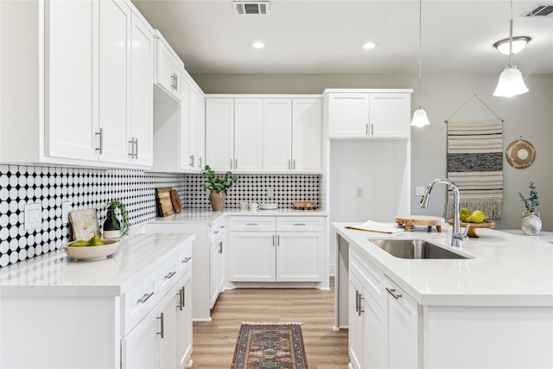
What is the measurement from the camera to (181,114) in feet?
10.6

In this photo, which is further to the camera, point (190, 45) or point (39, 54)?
point (190, 45)

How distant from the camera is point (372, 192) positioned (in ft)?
15.0

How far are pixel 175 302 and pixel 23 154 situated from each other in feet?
3.59

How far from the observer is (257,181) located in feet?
14.9

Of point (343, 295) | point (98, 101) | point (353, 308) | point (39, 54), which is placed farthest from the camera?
point (343, 295)

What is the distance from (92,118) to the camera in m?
1.62

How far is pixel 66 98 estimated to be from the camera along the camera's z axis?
1424 mm

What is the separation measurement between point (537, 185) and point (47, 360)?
538 cm

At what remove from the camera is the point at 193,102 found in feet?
12.0

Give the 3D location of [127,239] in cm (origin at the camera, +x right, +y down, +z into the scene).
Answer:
(-94, 35, 225)

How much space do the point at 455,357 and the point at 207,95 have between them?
3747mm

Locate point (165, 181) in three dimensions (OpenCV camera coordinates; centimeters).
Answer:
(-120, -4, 383)

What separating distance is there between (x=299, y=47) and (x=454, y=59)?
1.83 m

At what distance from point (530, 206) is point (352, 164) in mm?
2182

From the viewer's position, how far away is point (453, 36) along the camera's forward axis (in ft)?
11.1

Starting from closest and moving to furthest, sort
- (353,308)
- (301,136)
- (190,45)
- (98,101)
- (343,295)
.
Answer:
1. (98,101)
2. (353,308)
3. (343,295)
4. (190,45)
5. (301,136)

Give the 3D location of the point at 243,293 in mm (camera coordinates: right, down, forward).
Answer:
(-365, 1196, 3900)

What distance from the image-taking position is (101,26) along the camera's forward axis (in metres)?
1.70

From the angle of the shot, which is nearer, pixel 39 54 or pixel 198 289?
pixel 39 54

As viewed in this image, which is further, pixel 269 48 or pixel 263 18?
pixel 269 48

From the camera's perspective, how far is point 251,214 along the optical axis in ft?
13.1

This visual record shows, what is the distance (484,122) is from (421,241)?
3169 mm
